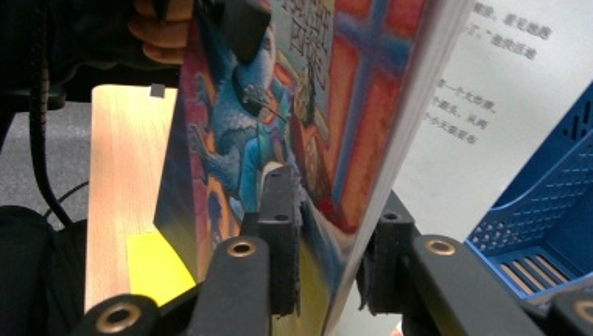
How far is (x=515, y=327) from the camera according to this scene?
0.05 metres

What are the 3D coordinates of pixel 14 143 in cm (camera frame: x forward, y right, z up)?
(127.7, -108.0, 9.3)

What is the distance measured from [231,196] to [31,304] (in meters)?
0.23

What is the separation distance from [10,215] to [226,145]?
30.3cm

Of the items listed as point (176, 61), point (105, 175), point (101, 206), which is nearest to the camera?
point (176, 61)

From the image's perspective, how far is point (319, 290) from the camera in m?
0.09

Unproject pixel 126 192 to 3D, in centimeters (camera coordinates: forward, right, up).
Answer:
(33.7, -17.0, -2.4)

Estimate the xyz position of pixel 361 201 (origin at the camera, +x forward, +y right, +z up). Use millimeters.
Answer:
(70, 13, -7)

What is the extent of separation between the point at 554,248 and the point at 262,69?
47.2cm

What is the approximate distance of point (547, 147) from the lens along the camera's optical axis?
0.43m

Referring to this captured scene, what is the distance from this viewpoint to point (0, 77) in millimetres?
308

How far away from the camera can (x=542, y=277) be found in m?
0.39

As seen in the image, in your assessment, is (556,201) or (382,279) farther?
(556,201)

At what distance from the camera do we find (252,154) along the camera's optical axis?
143mm

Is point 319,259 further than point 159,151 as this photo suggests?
No

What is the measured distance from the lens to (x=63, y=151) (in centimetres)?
122.1

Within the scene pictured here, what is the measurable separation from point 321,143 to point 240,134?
0.08m

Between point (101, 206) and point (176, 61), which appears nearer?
point (176, 61)

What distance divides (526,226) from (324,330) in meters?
0.39

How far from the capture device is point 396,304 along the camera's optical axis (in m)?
0.08

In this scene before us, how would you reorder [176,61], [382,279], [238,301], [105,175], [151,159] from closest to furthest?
[238,301] < [382,279] < [176,61] < [105,175] < [151,159]

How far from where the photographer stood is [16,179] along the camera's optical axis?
44.97 inches

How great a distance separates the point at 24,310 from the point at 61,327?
1.23 inches
